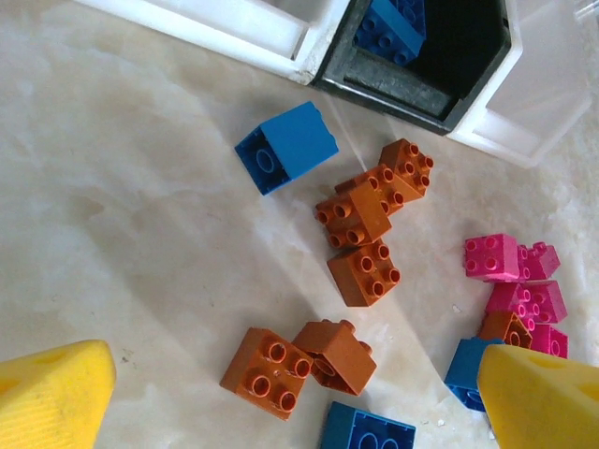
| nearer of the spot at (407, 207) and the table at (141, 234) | the table at (141, 234) |
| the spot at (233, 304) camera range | 187 mm |
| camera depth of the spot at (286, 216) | 214 mm |
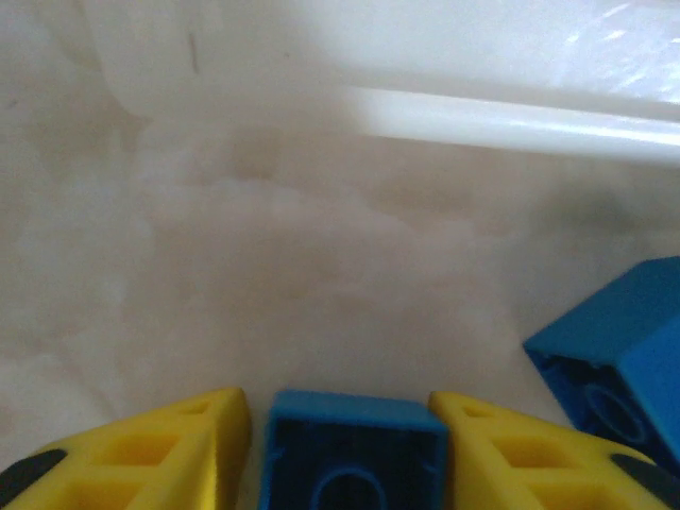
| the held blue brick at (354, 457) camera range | 88 mm |
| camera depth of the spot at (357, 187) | 102 mm |
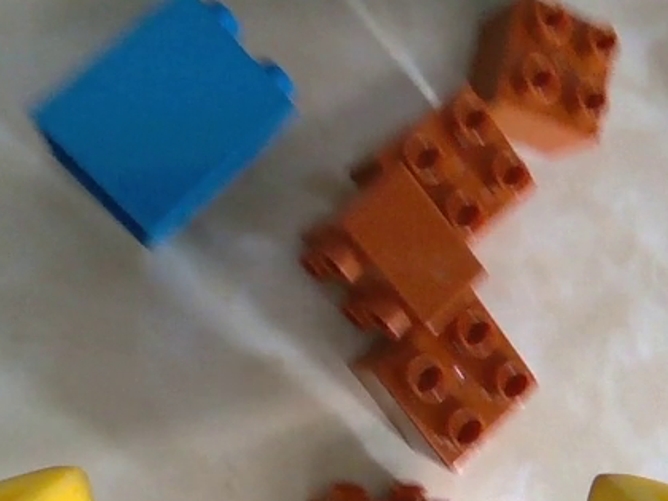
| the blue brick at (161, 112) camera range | 118 mm |
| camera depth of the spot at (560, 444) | 176 mm |
